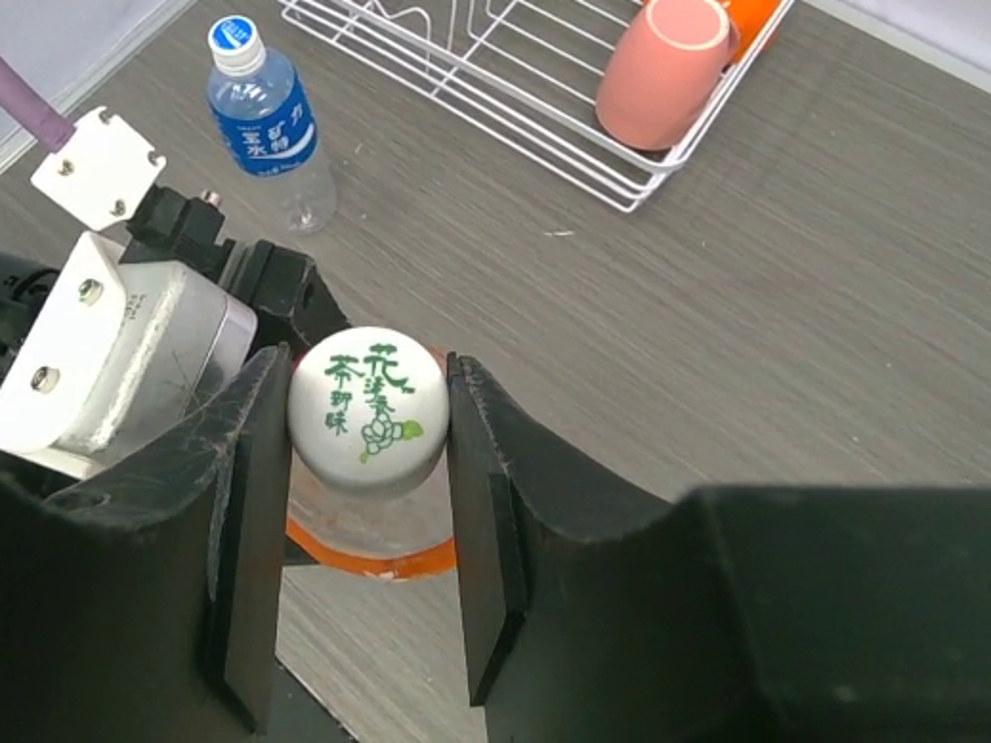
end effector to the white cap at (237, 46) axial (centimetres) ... 30.7
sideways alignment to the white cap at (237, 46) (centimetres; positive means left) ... +8.7
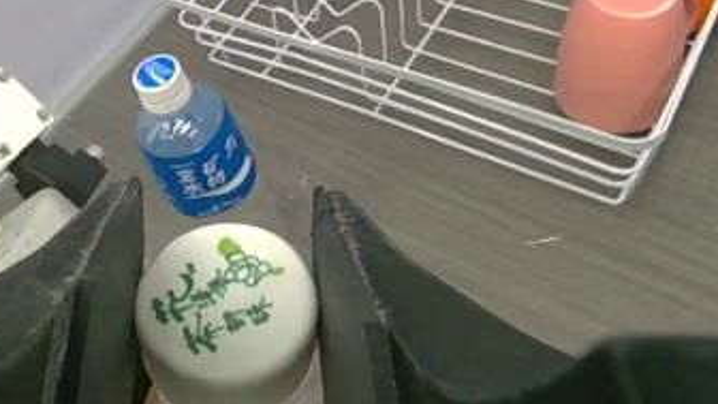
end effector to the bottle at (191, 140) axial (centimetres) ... 23.2
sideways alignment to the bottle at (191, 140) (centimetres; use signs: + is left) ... +3.1
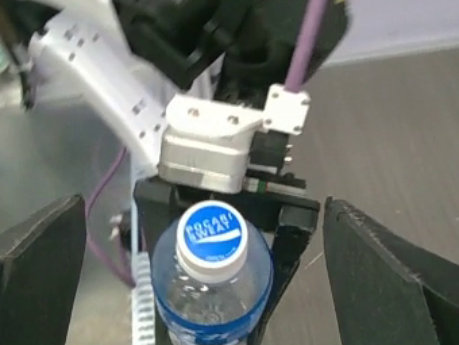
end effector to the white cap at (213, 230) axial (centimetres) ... 2.8
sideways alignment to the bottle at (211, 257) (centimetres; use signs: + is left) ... -0.3
